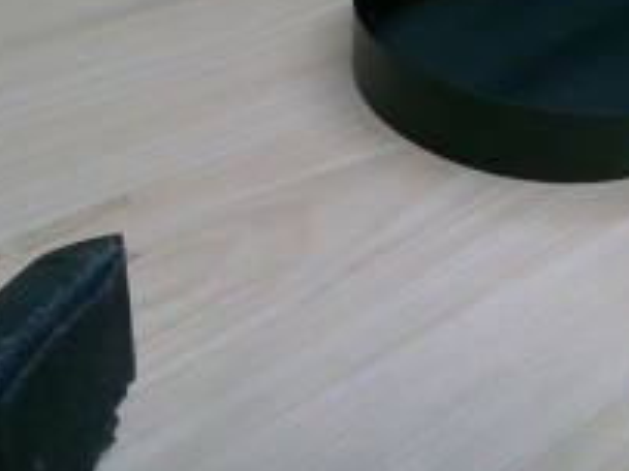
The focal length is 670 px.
> Which one's further back, the spot at (57, 367) or the spot at (364, 249)?
(A) the spot at (57, 367)
(B) the spot at (364, 249)
B
> What's the range from the camera to the spot at (233, 357)?
(A) 0.109 m
(B) 0.190 m
B
> Estimate the camera's range to the spot at (292, 410).
(A) 0.545 m
(B) 0.952 m
(C) 0.312 m
(D) 0.178 m
D
> Distance of the spot at (57, 367) relative to the spot at (10, 360), in m?
0.007 m
> Is the spot at (373, 4) set back farther from the camera than the spot at (10, 360)?
(A) No
(B) Yes
B
> What's the camera's distance to the spot at (20, 131)?
(A) 0.265 m
(B) 0.176 m
(C) 0.398 m
A
